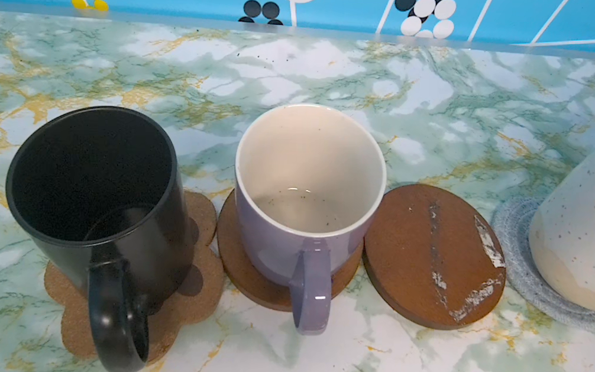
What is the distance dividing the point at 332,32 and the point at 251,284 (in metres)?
0.300

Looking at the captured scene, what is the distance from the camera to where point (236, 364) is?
0.843 feet

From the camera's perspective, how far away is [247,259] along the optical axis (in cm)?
28.3

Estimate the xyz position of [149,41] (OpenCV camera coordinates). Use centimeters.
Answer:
(-15.3, -14.1, 40.8)

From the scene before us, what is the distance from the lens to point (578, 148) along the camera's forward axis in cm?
39.6

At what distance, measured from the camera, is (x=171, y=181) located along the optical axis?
20.1cm

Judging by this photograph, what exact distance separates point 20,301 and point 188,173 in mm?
142

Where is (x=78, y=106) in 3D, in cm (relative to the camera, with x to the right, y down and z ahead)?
(-19.6, -6.7, 35.3)

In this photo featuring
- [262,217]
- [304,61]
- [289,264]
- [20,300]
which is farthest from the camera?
[304,61]

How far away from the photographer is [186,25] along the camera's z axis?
0.434m

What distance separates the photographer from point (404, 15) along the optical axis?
47.7 centimetres

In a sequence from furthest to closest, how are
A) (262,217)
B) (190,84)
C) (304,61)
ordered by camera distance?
1. (304,61)
2. (190,84)
3. (262,217)

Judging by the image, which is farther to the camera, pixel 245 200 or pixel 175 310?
pixel 175 310

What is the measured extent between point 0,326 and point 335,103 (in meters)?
0.310

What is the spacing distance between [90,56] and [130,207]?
0.192 m

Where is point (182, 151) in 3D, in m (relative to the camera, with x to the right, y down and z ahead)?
(-0.099, -0.029, 0.341)

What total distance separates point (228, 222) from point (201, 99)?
135 mm

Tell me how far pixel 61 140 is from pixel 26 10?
0.295m

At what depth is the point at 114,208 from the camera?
274 millimetres

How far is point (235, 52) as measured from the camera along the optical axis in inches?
16.31

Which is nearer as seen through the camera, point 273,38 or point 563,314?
point 563,314

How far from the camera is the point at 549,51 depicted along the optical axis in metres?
0.479
